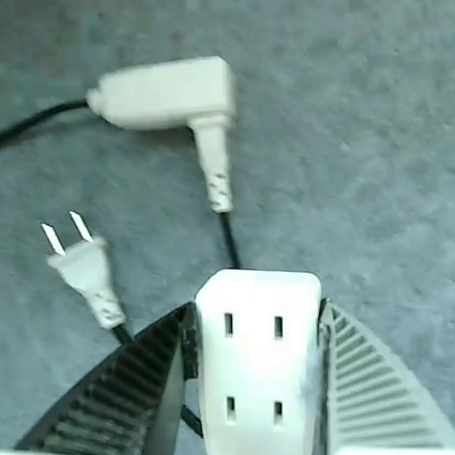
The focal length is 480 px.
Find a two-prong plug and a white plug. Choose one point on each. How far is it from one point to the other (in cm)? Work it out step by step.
Two-prong plug: pixel (80, 263), depth ≈ 20.8 cm
White plug: pixel (187, 92), depth ≈ 18.3 cm
Gap across the image ≈ 8.2 cm
Depth gap = 20.8 − 18.3 = 2.5 cm
Distance = √(gap across the image² + depth gap²) = √(8.2² + 2.5²) = 8.6 cm
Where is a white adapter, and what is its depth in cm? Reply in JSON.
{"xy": [259, 354], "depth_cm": 13.0}
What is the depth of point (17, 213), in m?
0.219
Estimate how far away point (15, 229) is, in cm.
22.0
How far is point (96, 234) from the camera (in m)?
0.216
